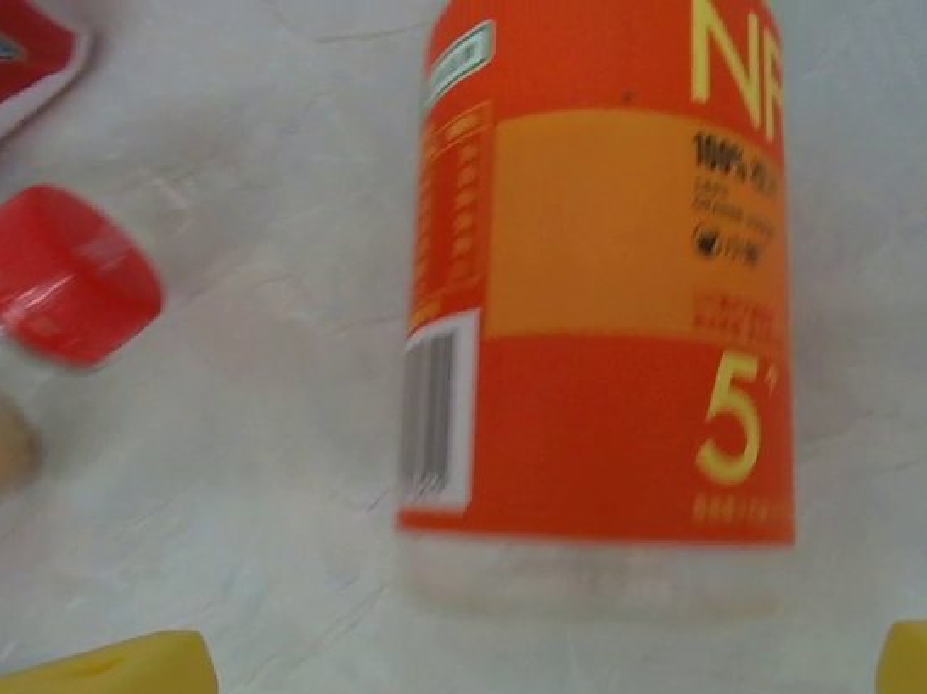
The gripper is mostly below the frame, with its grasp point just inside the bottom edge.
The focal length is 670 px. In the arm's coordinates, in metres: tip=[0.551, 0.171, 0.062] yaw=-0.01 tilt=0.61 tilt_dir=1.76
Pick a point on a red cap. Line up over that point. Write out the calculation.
Red cap: pixel (73, 274)
Spot straight below the gripper: (570, 611)
Offset right in the picture ≈ -0.081 m
Offset up in the picture ≈ 0.061 m
Picture right, in the arm's axes = (cos(yaw), sin(yaw)) = (cos(-0.01), sin(-0.01)) = (1.000, -0.010)
Picture up, in the arm's axes = (-sin(yaw), cos(yaw)) = (0.010, 1.000)
Move = offset right × picture right + offset up × picture up = -0.081 × (1.000, -0.010) + 0.061 × (0.010, 1.000) = (-0.080, 0.062) m
New position = tip + move = (0.551, 0.171) + (-0.080, 0.062) = (0.471, 0.233) m
Distance to move = √((-0.080)² + 0.062²) = 0.101 m
Already lined up (within 0.02 m)? 0.101 ≥ 0.02, so no
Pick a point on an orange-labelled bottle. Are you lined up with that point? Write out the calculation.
Orange-labelled bottle: pixel (608, 306)
Spot straight below the gripper: (570, 611)
Offset right in the picture ≈ 0.011 m
Offset up in the picture ≈ 0.044 m
Picture right, in the arm's axes = (cos(yaw), sin(yaw)) = (cos(-0.01), sin(-0.01)) = (1.000, -0.010)
Picture up, in the arm's axes = (-sin(yaw), cos(yaw)) = (0.010, 1.000)
Move = offset right × picture right + offset up × picture up = 0.011 × (1.000, -0.010) + 0.044 × (0.010, 1.000) = (0.011, 0.044) m
New position = tip + move = (0.551, 0.171) + (0.011, 0.044) = (0.562, 0.215) m
Distance to move = √(0.011² + 0.044²) = 0.045 m
Lined up (within 0.02 m)? 0.045 ≥ 0.02, so no
